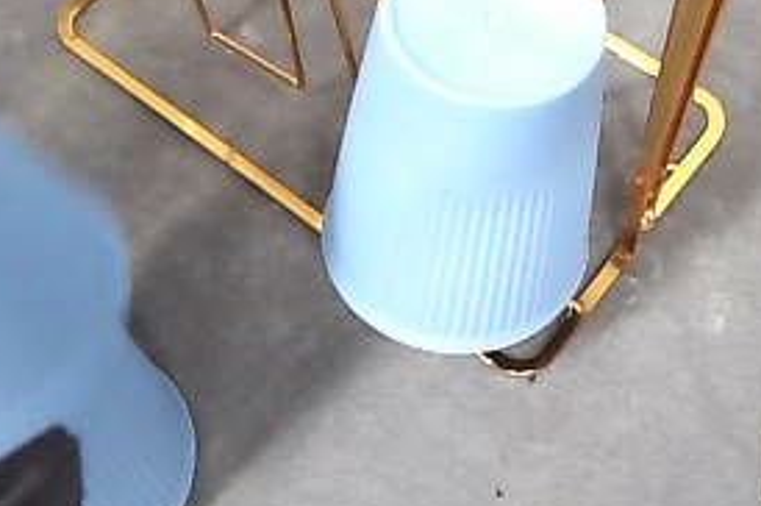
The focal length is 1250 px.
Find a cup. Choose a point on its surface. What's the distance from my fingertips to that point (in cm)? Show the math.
Where the fingertips would meet: at (432, 463), depth ≈ 12.3 cm
Cup: at (459, 209), depth ≈ 31.2 cm
Forward = object depth - fingertip depth = 31.2 - 12.3 = 18.9 cm
Right of the fingertips ≈ 0.8 cm
Down from the fingertips ≈ -1.8 cm
Distance = sqrt(forward^2 + right^2 + down^2) = sqrt(18.9^2 + 0.8^2 + (-1.8)^2) = 19.0 cm
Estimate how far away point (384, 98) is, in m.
0.305
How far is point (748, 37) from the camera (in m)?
0.470
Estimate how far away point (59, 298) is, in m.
0.285
